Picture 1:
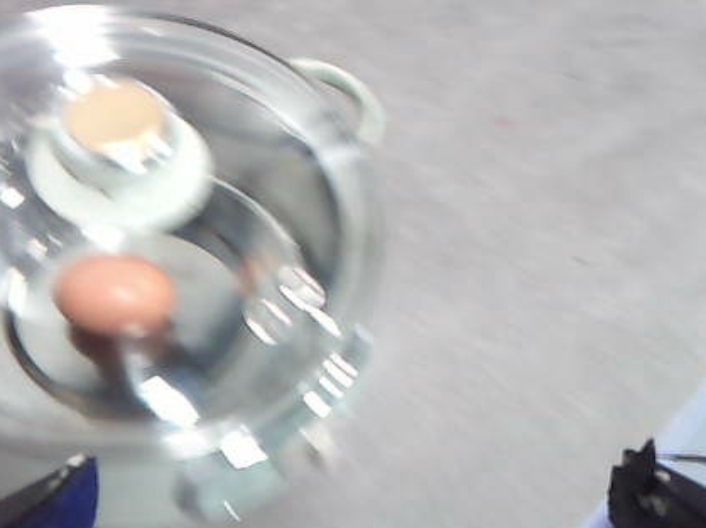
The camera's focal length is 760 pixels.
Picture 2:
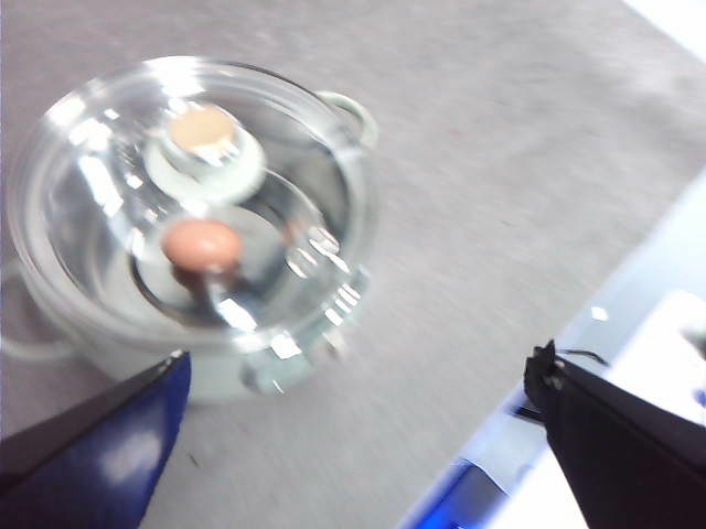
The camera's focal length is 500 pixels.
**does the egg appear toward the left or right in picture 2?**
Left

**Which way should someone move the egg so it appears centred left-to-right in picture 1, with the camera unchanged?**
Right

